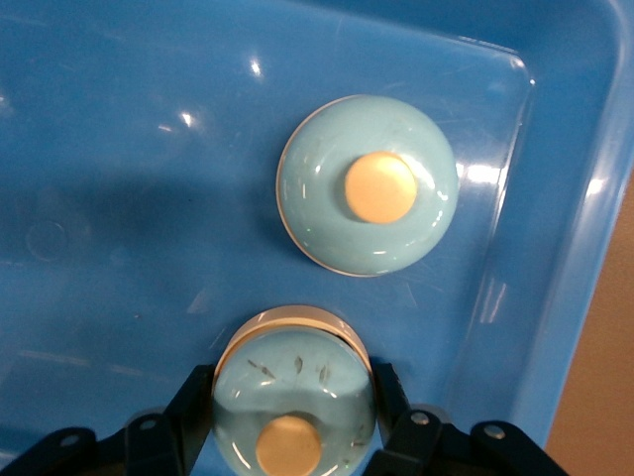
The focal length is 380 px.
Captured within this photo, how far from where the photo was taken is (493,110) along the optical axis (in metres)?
0.14

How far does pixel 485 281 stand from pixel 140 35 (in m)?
0.16

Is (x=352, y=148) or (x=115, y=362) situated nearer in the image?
(x=352, y=148)

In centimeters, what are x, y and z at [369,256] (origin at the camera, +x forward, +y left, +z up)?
(11.7, -1.5, -0.5)

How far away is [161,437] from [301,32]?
0.462ft

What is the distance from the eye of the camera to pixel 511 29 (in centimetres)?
13.2

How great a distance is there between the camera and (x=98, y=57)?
0.14m

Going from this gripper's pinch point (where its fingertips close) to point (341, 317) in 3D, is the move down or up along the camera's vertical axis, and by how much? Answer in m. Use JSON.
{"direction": "up", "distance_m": 0.028}

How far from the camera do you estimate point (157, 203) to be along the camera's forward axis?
149 millimetres

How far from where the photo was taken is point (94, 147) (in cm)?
14.6

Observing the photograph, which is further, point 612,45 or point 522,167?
point 522,167

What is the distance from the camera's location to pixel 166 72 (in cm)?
14.3

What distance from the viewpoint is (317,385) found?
120 mm

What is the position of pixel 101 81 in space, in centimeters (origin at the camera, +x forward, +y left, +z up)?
(14.3, 8.2, 6.0)

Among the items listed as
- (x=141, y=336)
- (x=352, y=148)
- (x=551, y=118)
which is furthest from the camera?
(x=141, y=336)

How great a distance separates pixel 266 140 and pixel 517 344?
0.380 feet

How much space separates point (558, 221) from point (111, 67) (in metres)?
0.17

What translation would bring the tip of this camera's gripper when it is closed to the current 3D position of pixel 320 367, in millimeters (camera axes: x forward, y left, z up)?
(-41, -11, 19)

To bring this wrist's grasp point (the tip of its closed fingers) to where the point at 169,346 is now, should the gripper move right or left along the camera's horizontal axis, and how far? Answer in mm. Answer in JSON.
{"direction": "left", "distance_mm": 50}

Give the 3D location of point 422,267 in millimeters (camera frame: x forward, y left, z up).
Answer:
(151, -41, -11)

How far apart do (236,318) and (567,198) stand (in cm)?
12.6

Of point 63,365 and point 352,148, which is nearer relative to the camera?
point 352,148

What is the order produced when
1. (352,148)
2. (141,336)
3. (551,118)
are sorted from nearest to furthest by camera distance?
1. (352,148)
2. (551,118)
3. (141,336)

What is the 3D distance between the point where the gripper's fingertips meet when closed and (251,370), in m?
0.04

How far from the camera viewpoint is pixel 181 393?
0.430ft

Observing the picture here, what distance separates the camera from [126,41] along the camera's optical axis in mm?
141

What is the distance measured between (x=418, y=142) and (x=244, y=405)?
0.10 m
